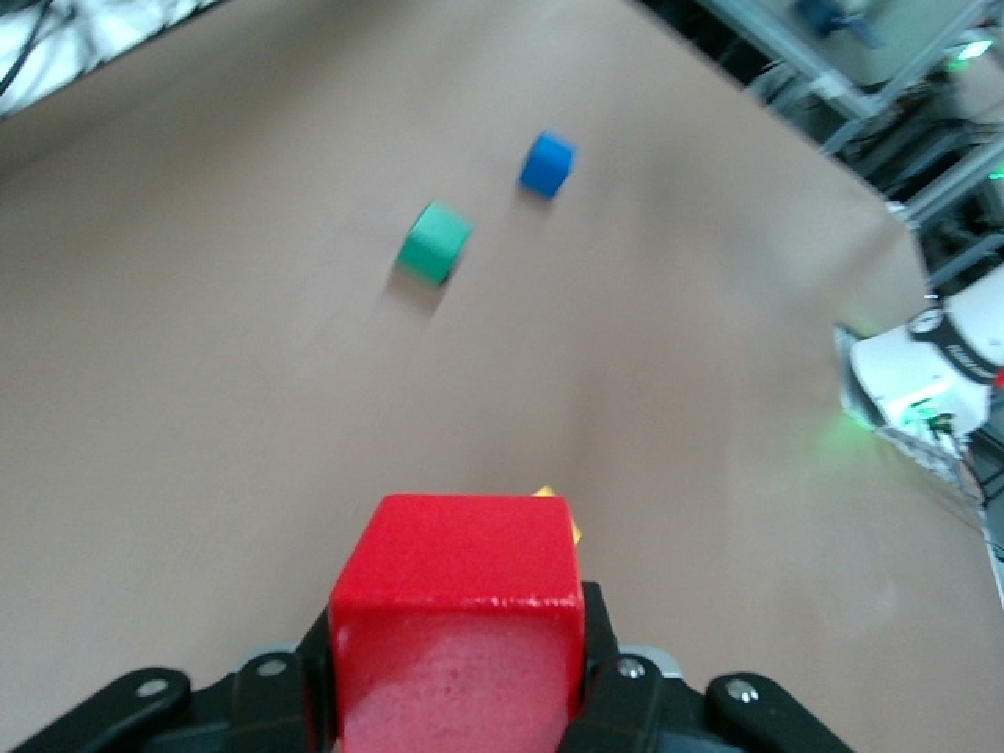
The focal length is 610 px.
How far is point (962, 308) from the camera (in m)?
0.85
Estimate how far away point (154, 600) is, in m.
0.37
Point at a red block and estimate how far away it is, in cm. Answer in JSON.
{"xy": [460, 628], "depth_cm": 12.4}
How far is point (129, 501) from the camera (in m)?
0.39
